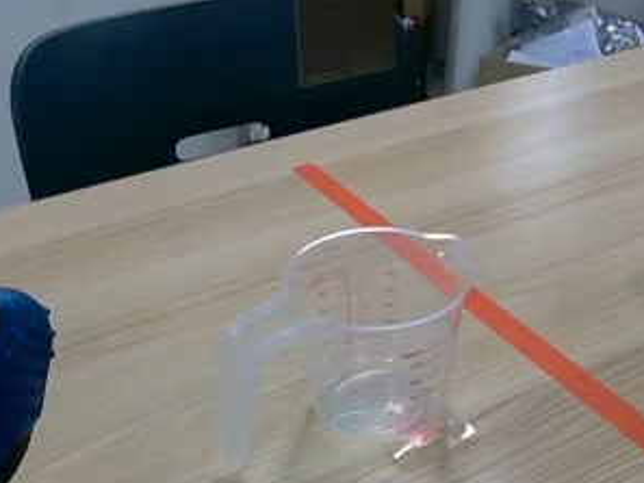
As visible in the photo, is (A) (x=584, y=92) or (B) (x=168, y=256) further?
(A) (x=584, y=92)

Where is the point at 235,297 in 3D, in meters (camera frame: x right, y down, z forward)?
(-0.057, 0.038, 0.564)

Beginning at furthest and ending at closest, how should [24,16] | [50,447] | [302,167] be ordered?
1. [24,16]
2. [302,167]
3. [50,447]

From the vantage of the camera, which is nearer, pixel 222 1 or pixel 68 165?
pixel 68 165

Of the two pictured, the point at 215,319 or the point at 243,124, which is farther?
the point at 243,124

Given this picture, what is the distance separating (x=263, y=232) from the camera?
639 millimetres

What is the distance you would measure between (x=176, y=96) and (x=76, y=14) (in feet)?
2.419

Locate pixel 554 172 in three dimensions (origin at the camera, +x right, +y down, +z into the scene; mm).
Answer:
(188, -55, 707)

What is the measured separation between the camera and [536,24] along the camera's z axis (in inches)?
103.49

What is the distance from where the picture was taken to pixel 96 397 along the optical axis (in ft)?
1.577

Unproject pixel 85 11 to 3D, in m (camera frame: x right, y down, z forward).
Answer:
(-0.422, -0.407, 1.569)

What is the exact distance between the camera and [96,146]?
0.867 meters

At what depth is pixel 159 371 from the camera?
1.641 feet

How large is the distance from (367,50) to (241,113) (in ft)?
2.071

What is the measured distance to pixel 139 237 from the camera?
2.105 feet

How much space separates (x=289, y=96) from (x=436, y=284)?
574 millimetres

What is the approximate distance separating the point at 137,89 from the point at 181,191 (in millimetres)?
233

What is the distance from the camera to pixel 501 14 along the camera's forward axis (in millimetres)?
2653

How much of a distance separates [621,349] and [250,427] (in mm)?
223

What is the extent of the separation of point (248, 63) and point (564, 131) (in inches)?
14.29

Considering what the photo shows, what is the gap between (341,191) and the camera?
2.267 ft

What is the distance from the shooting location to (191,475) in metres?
0.424

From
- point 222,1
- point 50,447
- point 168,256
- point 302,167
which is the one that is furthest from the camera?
point 222,1
